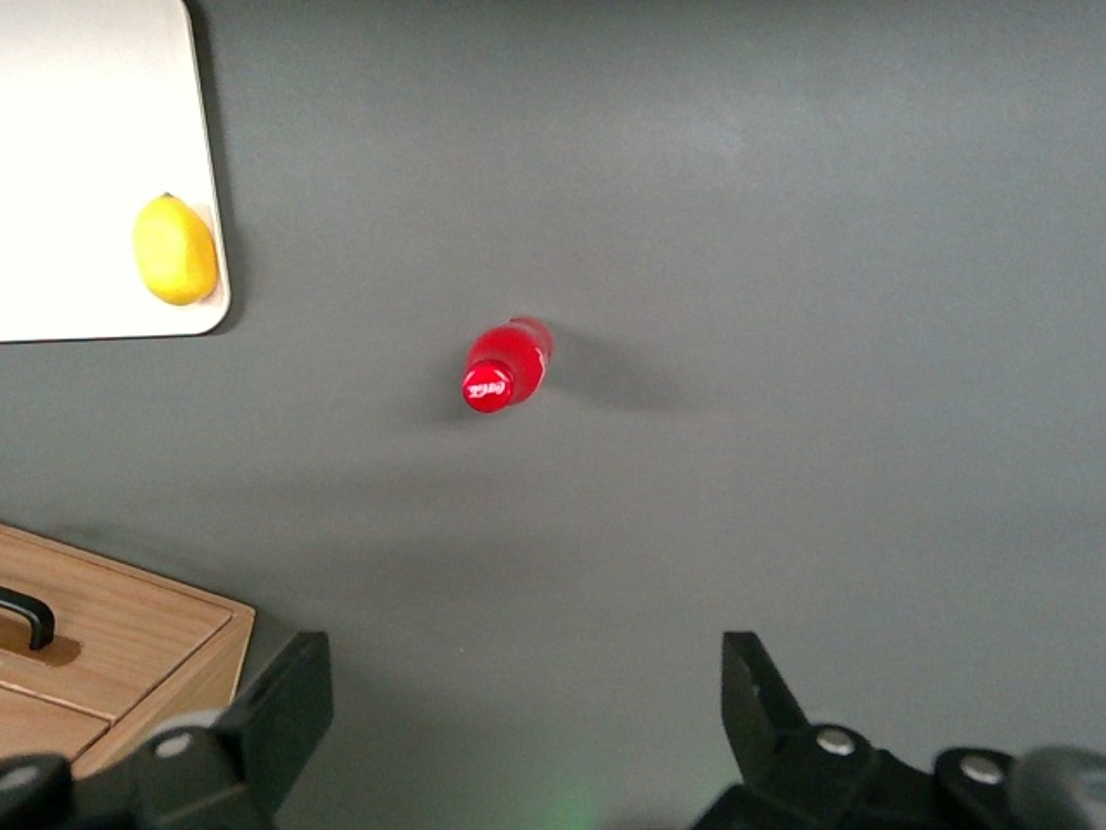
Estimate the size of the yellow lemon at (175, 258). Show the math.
Physical size ≈ 8.3 cm
Opposite edges: (158, 196), (189, 304)
Apparent size = √((189 - 158)² + (304 - 196)²) = 112 px
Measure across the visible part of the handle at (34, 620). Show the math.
Physical size ≈ 4.6 cm
Opposite edges: (13, 591), (50, 643)
Apparent size = √((50 - 13)² + (643 - 591)²) = 64 px
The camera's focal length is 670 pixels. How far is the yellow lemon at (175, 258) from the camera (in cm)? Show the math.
Distance = focal length × physical size / apparent size = 670 × 8.3 / 112 = 49.7 cm
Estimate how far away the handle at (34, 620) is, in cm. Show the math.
Distance = focal length × physical size / apparent size = 670 × 4.6 / 64 = 48.2 cm
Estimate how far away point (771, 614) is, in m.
0.60
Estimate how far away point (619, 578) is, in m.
0.60
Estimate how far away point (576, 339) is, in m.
0.55
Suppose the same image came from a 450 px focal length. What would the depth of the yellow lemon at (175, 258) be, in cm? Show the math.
Distance = focal length × physical size / apparent size = 450 × 8.3 / 112 = 33.3 cm
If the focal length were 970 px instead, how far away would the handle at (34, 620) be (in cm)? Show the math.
Distance = focal length × physical size / apparent size = 970 × 4.6 / 64 = 69.7 cm
